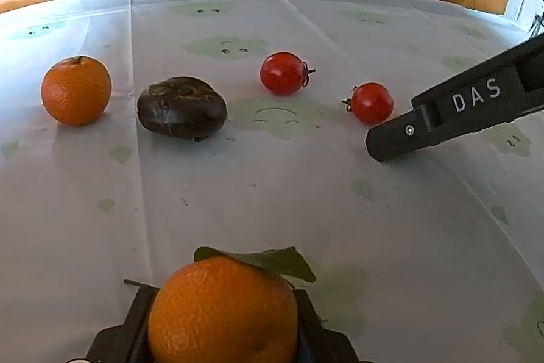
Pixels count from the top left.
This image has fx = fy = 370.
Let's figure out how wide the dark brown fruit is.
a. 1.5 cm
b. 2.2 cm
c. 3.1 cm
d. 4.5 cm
d.

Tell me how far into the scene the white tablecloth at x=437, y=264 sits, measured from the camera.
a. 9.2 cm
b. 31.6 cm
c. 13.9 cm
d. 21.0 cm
c.

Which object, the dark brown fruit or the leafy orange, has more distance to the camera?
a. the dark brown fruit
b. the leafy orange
a.

